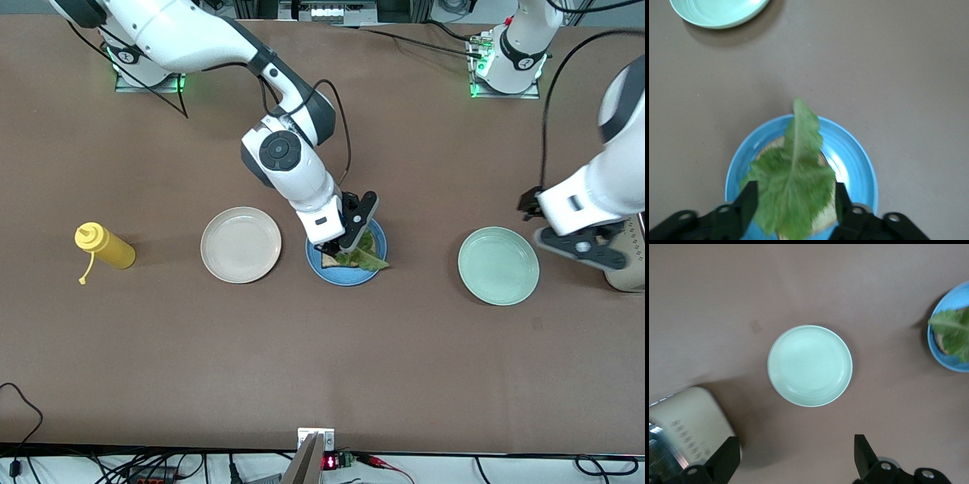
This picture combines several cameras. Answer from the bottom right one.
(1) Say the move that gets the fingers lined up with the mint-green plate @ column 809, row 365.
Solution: 0.9 cm to the right and 3.6 cm up
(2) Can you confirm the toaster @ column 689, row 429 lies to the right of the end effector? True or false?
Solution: false
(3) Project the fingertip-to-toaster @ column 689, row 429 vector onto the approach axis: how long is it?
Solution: approximately 21.7 cm
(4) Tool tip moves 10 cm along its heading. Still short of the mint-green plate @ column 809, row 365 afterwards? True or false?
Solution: true
